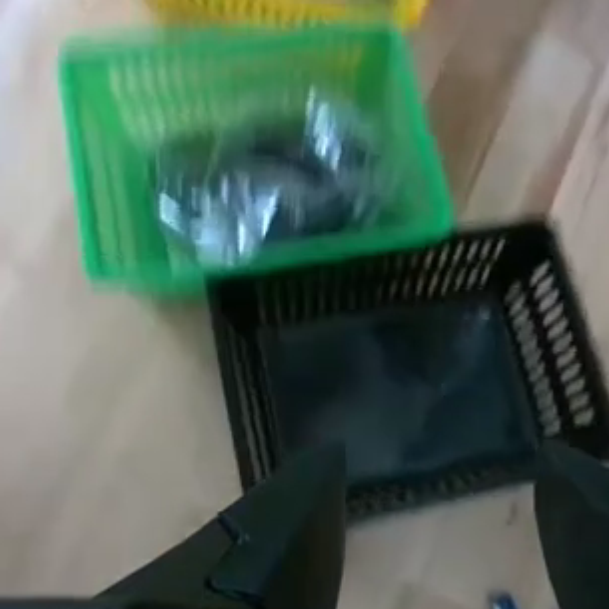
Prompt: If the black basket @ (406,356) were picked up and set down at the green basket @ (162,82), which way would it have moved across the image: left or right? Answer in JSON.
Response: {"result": "left"}

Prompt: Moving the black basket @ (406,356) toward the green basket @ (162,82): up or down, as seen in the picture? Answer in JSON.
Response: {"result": "up"}

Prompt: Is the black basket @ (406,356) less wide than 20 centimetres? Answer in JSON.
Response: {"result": true}

